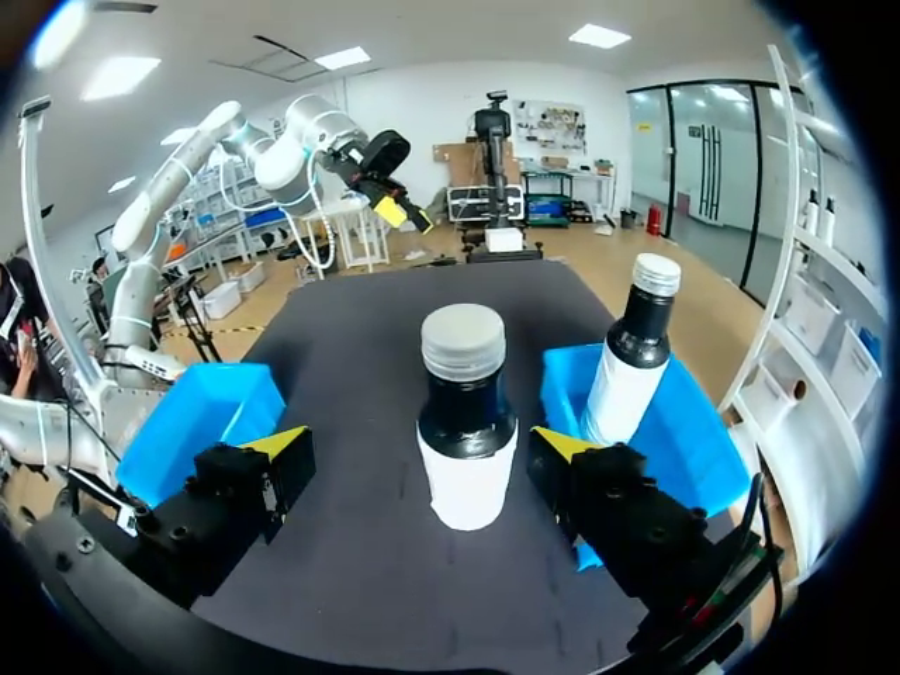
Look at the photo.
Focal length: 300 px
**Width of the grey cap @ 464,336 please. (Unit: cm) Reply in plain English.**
roughly 3.8 cm

